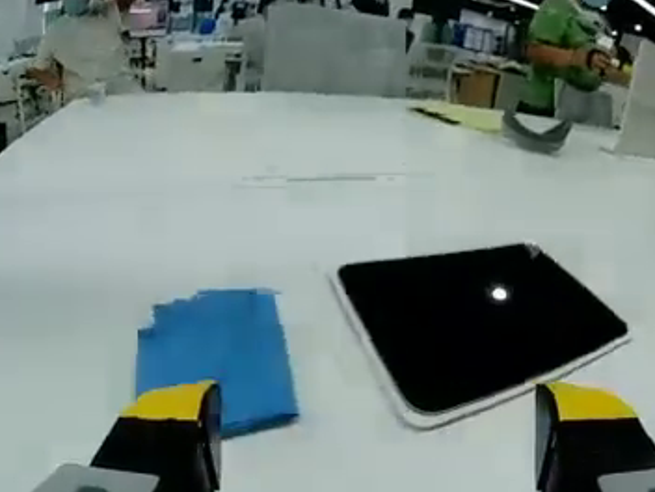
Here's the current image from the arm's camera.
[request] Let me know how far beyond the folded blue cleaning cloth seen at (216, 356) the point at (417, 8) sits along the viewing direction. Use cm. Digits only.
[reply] 323.5
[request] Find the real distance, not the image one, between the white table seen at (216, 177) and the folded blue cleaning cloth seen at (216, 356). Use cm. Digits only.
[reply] 30.5
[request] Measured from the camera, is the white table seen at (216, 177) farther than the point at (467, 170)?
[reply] no
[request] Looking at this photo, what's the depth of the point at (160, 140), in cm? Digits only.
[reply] 60.6
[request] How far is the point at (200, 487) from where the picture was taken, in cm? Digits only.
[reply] 7.3
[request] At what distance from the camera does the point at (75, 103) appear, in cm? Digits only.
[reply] 85.5
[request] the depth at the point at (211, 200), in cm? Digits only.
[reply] 43.1
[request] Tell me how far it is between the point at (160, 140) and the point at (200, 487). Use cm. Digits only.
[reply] 63.2
